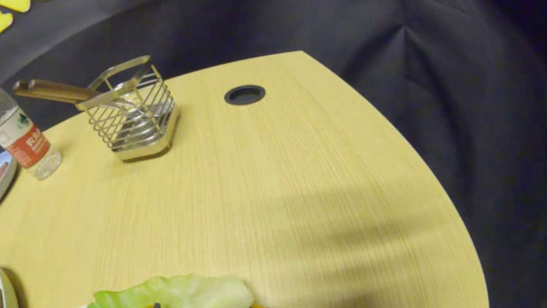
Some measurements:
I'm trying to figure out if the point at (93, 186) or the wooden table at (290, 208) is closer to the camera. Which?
The wooden table at (290, 208), it seems.
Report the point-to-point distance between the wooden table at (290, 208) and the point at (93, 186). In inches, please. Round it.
They're about 9 inches apart.
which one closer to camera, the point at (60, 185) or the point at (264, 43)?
The point at (60, 185) is nearer the lens.
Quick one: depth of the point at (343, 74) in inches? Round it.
Close to 26 inches.
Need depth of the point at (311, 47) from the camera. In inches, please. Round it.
It's 23 inches away.
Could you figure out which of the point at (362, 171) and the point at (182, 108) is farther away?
The point at (182, 108) is the farther one.
